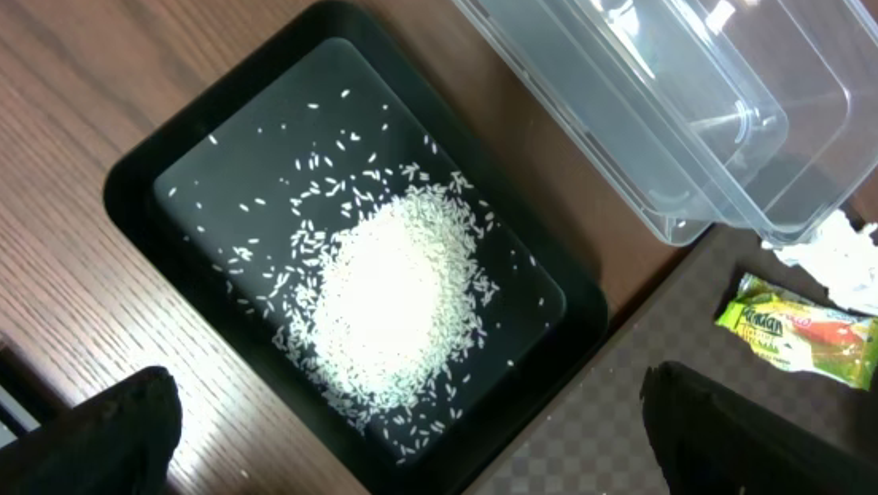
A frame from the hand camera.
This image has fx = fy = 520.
[INFO] lateral correction for the shallow black tray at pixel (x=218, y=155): left
[INFO] the shallow black tray forward separation from the gripper tips along the gripper's pointing direction (centimeters): 23.7
